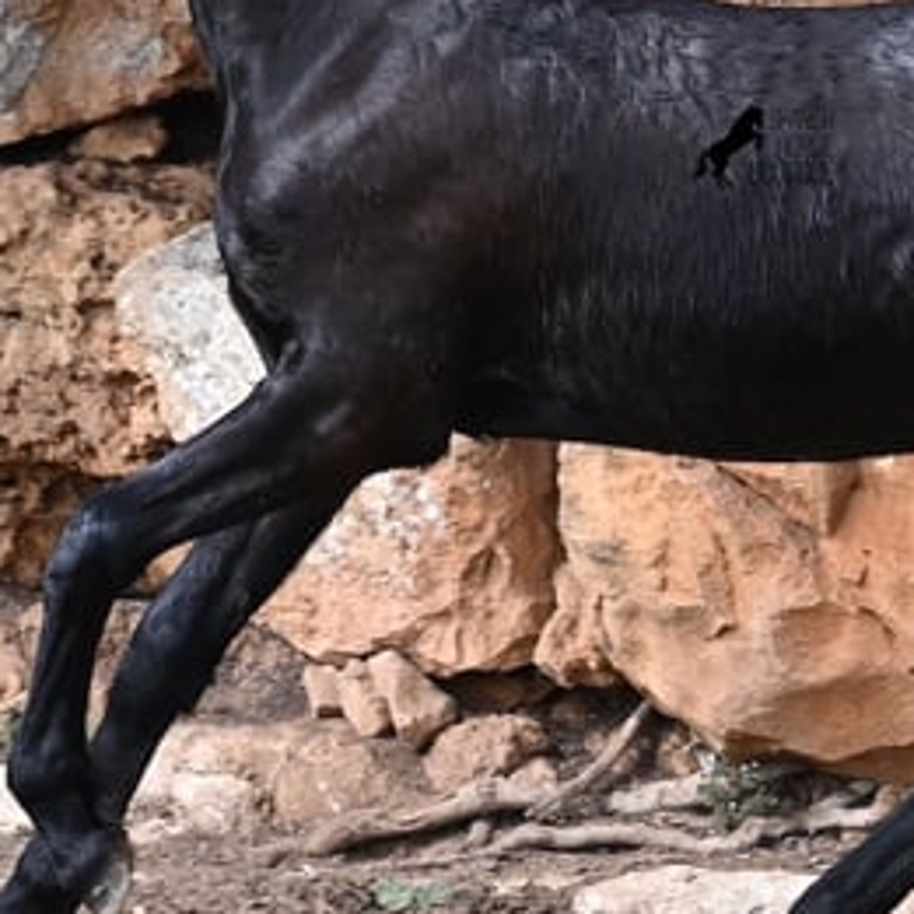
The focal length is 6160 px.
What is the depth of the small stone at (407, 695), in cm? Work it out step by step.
Endpoints: (367, 658), (442, 732)
Real size: about 27.7 cm
Size in pixels = sqrt((442 - 367)^2 + (732 - 658)^2) = 105 px
Distance = focal length * real size / size in pixels = 6160 * 27.7 / 105 = 1625.1 cm
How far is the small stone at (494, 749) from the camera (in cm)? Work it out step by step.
Endpoints: (421, 768), (543, 727)
Real size: about 33.7 cm
Size in pixels = sqrt((543 - 421)^2 + (768 - 727)^2) = 129 px
Distance = focal length * real size / size in pixels = 6160 * 33.7 / 129 = 1609.2 cm
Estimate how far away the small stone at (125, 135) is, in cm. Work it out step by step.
Endpoints: (70, 151), (168, 133)
Real size: about 27.4 cm
Size in pixels = sqrt((168 - 70)^2 + (151 - 133)^2) = 100 px
Distance = focal length * real size / size in pixels = 6160 * 27.4 / 100 = 1687.8 cm
